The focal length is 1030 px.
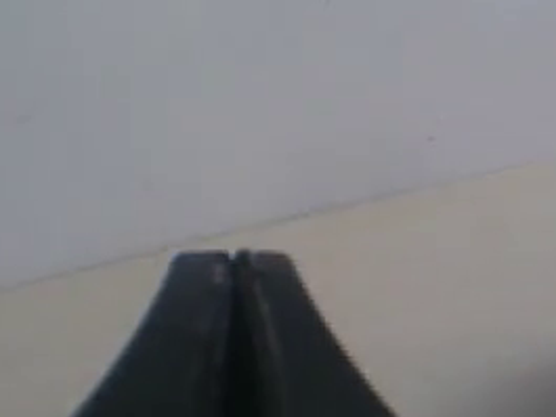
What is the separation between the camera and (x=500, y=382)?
0.62 metres

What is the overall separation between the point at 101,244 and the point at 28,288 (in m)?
0.06

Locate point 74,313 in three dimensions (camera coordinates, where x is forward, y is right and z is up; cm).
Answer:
(70.7, -13.7, -6.9)

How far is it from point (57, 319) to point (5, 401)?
0.293 feet

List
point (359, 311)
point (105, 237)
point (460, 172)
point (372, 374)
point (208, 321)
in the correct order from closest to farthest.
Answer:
point (208, 321) → point (372, 374) → point (359, 311) → point (105, 237) → point (460, 172)

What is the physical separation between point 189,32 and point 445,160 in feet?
0.85

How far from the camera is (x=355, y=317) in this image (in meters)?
0.69

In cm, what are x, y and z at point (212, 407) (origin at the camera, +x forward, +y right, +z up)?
(8.7, -0.5, -1.6)

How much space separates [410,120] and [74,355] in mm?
324

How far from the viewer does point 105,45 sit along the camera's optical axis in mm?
687

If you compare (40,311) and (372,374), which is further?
(40,311)

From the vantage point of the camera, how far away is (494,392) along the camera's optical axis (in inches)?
23.98

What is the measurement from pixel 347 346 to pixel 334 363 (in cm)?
56.9

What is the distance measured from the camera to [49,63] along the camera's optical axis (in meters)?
0.68

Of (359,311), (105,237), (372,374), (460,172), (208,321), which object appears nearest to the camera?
(208,321)

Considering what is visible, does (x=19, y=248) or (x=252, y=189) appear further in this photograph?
(x=252, y=189)

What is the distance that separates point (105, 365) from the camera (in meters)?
0.65

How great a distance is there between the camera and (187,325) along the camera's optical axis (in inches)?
3.86

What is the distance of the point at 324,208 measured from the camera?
823 mm

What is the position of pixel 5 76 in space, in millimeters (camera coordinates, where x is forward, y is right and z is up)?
(667, -179, 86)

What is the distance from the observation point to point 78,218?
73.7 centimetres

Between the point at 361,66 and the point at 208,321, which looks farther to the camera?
the point at 361,66

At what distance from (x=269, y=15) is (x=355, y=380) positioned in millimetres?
655
